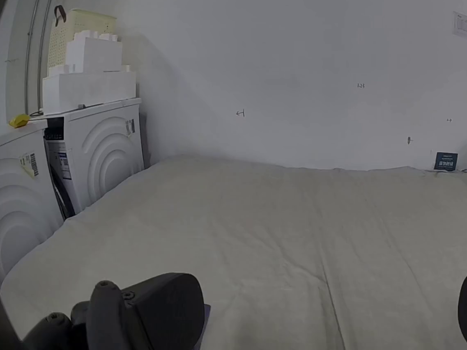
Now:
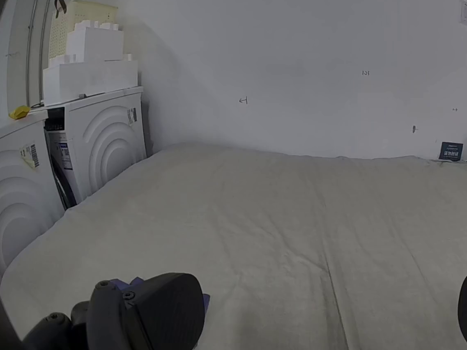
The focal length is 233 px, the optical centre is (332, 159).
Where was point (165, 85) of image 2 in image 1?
[162, 97]
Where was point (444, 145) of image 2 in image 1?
[439, 155]
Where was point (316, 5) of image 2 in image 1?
[312, 18]
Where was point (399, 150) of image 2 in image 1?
[394, 161]
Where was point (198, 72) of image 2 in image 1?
[195, 85]
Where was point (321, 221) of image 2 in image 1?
[318, 232]
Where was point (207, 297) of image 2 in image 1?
[208, 307]
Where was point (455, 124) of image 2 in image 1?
[449, 134]
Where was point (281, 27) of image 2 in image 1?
[278, 41]
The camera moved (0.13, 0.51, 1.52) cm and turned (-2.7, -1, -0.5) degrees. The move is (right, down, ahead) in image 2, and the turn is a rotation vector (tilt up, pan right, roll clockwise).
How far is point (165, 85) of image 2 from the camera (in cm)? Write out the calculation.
In image 1: (162, 97)
Lens distortion: too large to triangulate
Depth by eye: about 108.2 cm
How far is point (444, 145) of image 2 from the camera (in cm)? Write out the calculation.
In image 1: (439, 155)
Lens distortion: too large to triangulate
Depth by eye: about 139.3 cm
